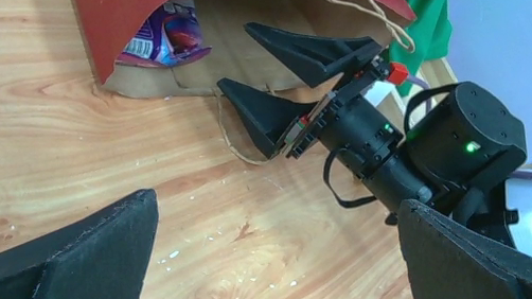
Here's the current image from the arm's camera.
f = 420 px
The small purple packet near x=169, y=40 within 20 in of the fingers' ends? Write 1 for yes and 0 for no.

1

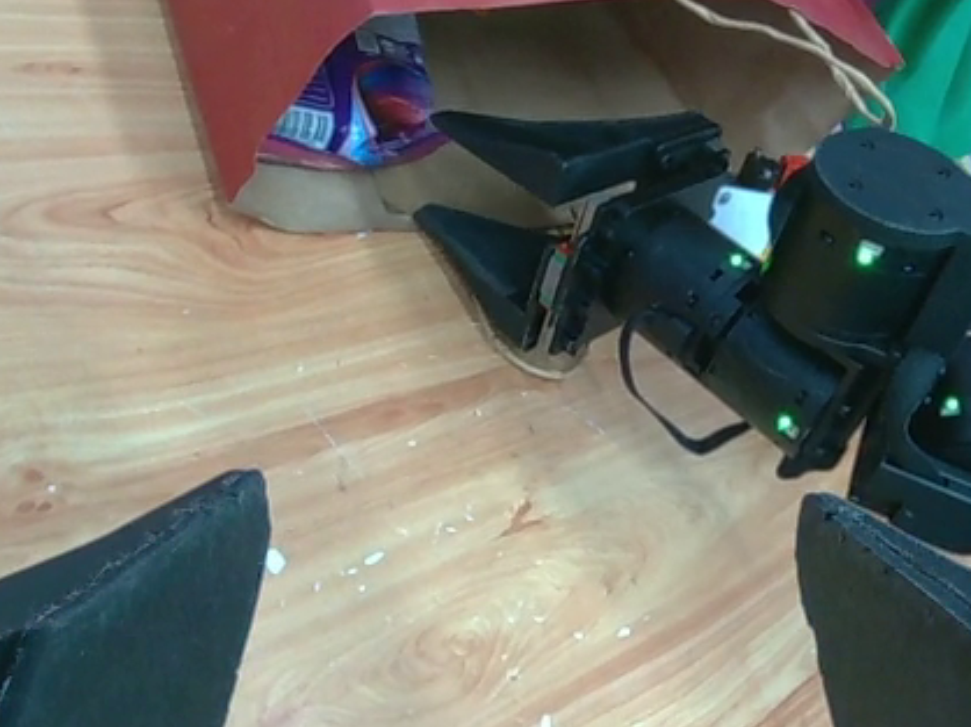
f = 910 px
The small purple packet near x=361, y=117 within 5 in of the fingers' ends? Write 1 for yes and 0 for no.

0

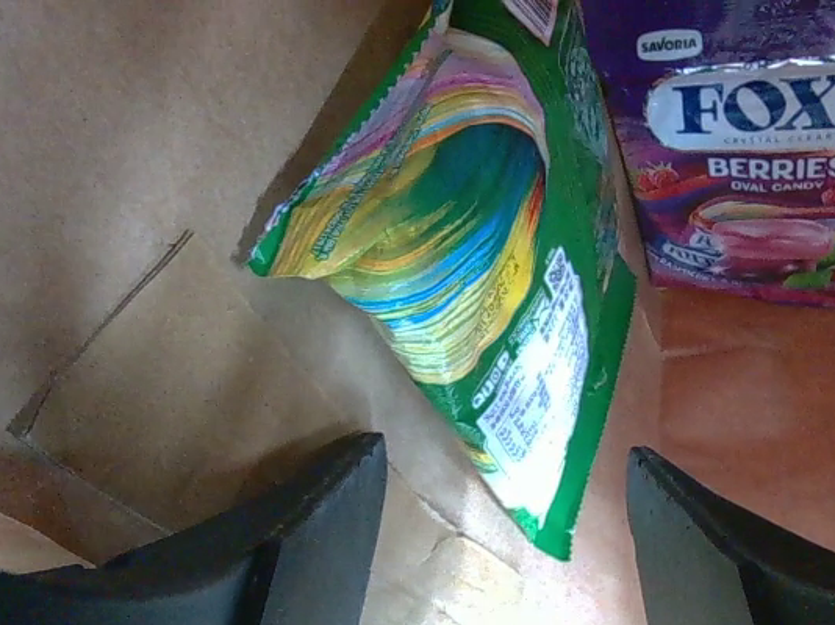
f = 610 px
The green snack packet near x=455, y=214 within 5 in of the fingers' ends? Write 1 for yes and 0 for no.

1

